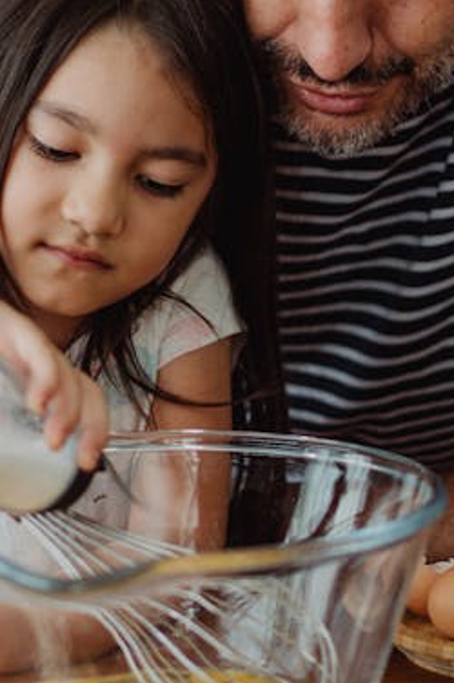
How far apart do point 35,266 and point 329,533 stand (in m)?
0.34

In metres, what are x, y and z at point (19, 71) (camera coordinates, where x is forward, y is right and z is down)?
(1.34, -0.15, -0.19)

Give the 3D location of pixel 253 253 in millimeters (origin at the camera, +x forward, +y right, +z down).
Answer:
(1472, 21, -69)

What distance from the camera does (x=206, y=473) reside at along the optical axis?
42.5 inches

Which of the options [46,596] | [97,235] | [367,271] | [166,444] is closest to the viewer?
[46,596]

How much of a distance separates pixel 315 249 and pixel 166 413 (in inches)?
10.1

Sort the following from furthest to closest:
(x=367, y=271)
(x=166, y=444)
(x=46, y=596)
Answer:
(x=367, y=271), (x=166, y=444), (x=46, y=596)

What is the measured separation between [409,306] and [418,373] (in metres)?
0.07

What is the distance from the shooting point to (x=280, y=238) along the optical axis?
1563 millimetres

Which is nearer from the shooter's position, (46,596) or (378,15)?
(46,596)

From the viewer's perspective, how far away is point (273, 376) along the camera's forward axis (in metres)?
1.48

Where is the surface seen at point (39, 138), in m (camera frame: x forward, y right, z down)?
(1.30, -0.13, -0.14)

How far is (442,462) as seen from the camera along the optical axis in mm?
1746

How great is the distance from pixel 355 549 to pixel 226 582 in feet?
0.21

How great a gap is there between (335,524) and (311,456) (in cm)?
4

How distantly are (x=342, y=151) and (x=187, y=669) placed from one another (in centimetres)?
60

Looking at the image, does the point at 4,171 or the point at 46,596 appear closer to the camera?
the point at 46,596

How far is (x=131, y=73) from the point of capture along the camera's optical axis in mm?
1303

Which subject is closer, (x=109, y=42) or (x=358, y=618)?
(x=358, y=618)

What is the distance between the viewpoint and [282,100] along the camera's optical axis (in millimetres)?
1443

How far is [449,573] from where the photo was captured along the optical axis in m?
1.13

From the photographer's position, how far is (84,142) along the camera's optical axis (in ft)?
4.22

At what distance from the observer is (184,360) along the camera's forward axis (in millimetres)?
1399
